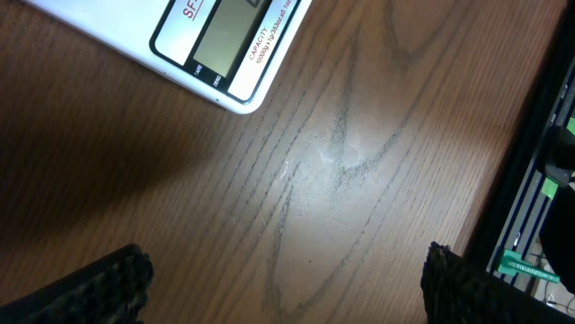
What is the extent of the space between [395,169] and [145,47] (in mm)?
186

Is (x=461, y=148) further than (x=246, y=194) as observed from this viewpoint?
Yes

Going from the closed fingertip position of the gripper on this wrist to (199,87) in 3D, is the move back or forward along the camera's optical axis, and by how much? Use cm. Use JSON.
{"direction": "forward", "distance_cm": 5.0}

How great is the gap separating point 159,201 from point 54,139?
5.7cm

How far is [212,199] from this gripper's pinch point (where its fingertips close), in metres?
0.092

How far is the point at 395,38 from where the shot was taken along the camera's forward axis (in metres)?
0.209

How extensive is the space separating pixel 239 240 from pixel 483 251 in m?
0.230

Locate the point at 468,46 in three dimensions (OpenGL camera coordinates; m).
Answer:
(0.148, 0.096, -0.239)

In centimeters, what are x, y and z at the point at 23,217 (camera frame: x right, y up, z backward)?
(-12.9, -2.7, -14.0)

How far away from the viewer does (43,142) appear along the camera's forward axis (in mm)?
139

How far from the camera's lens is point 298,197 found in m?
0.198

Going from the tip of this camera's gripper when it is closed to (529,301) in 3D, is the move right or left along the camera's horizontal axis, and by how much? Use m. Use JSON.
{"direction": "right", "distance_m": 0.054}

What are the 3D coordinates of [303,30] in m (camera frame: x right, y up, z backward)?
(0.008, 0.082, -0.181)

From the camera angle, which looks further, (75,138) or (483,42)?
(483,42)

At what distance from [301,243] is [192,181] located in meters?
0.086

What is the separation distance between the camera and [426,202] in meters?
0.246

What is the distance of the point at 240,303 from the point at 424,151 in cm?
18.1

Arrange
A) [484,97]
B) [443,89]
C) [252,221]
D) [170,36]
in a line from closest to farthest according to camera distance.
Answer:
[170,36] < [252,221] < [443,89] < [484,97]

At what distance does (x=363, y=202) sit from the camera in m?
0.220

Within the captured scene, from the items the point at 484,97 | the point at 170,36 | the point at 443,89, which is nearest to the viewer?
the point at 170,36

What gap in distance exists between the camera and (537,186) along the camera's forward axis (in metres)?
0.273

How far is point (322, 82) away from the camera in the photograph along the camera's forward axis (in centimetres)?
19.2

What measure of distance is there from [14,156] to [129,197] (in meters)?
0.052

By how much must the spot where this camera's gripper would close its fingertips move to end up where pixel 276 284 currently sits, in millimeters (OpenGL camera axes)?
(-8, -51, -106)

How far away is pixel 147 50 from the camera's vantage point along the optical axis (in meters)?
0.131

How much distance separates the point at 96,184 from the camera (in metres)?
0.150

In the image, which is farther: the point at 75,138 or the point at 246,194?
the point at 246,194
